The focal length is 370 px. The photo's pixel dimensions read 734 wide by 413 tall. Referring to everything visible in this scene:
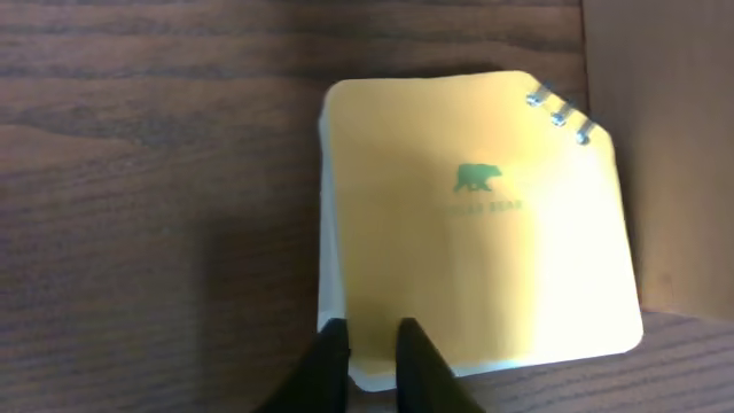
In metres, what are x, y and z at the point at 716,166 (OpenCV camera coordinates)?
(0.082, -0.010, 0.088)

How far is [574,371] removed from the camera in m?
0.113

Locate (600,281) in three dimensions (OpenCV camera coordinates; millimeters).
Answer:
(64, 21, 103)

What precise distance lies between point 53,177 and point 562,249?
0.148 m

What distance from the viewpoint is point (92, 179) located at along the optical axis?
10.9 centimetres

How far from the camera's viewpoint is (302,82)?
0.118 meters

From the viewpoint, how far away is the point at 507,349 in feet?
0.322

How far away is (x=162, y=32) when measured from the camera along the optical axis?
0.117 metres

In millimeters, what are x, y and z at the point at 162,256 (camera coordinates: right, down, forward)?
(-60, 14, 108)

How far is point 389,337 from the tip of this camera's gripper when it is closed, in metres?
0.006

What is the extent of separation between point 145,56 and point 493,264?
0.122 meters

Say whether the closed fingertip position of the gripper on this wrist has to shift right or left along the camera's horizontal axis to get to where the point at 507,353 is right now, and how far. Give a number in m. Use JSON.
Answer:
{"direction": "right", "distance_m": 0.037}

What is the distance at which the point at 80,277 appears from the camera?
0.344ft

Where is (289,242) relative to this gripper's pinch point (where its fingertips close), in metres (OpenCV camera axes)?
(-0.023, -0.023, 0.016)

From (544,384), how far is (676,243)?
5.5cm

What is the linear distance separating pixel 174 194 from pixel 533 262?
0.105m

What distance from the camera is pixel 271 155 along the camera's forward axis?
11.4 cm

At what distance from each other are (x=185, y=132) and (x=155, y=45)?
30 mm

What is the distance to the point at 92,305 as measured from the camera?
0.342 feet

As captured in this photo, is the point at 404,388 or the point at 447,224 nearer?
the point at 404,388

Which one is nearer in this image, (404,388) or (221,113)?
(404,388)

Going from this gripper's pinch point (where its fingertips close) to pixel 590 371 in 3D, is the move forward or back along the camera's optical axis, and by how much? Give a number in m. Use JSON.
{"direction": "forward", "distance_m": 0.019}

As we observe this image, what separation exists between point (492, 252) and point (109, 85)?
124 mm

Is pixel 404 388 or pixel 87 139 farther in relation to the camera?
pixel 87 139

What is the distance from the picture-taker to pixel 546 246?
0.336ft
